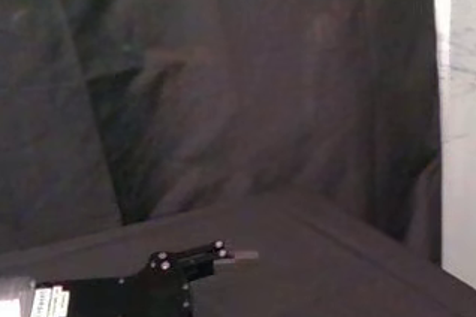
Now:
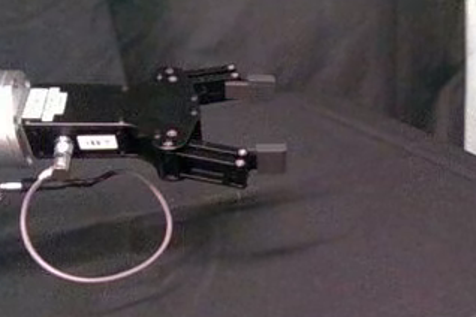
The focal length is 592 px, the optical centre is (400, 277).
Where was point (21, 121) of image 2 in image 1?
out of view
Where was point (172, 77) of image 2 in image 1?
[165, 262]
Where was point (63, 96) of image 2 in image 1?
[66, 295]
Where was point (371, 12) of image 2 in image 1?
[350, 115]
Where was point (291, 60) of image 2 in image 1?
[273, 163]
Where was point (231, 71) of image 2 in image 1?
[219, 248]
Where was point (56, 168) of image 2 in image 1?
out of view
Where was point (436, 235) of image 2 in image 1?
out of view
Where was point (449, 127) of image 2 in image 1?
[427, 211]
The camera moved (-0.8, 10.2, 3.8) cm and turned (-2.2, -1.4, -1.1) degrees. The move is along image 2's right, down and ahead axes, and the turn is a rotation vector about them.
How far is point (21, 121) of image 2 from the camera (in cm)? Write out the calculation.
Match in image 1: out of view, so can't triangulate
Depth ≈ 33.4 cm
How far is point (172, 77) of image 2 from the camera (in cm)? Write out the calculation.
Match in image 1: (165, 262)
Lens distortion: small
Corrected for the turn = (165, 262) rotated by (2.2, 1.4, 1.1) degrees = (182, 235)
Disparity in y = 235 - 77 = 158 px
Pixels from centre = 235 - 277 = -42 px
Depth = (focal length · move down - pixels from centre · move ahead) / disparity = (592 · 10.2 - (-42) · 3.8) / 158 = (6038.4 - (-159.6)) / 158 = 6198 / 158 = 39.2 cm
